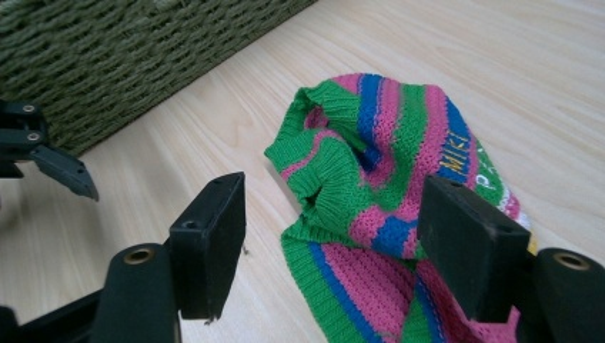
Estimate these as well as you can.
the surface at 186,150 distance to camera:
0.270m
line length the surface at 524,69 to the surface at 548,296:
0.233m
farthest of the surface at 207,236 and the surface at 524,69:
The surface at 524,69
